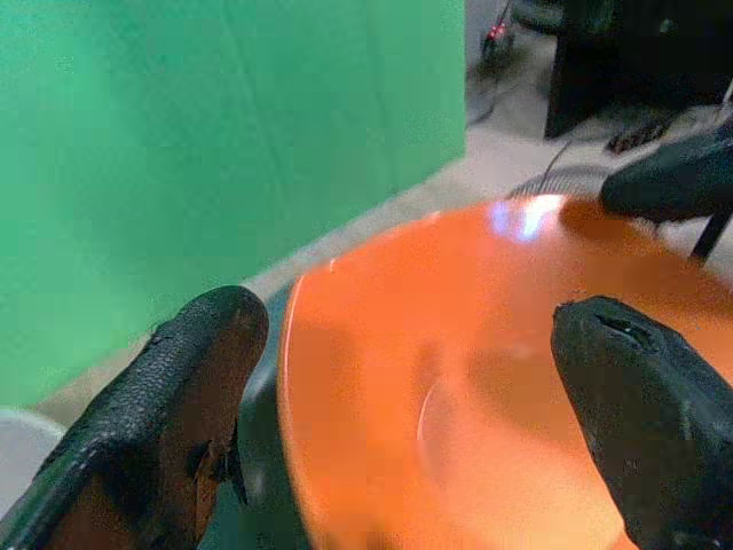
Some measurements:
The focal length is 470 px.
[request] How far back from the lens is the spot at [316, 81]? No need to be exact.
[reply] 26 centimeters
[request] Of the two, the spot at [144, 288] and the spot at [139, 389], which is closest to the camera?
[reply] The spot at [139, 389]
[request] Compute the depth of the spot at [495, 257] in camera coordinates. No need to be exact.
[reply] 23 centimeters
